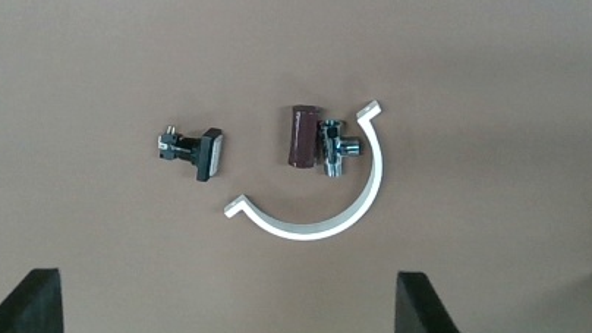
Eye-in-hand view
> What's the camera depth reading for the small metal fitting at (202, 151)? No need to be exact. Write numbers in words.
fifty-eight centimetres
> Gripper needs to go left or right to reach the small metal fitting at (202, 151)?
left
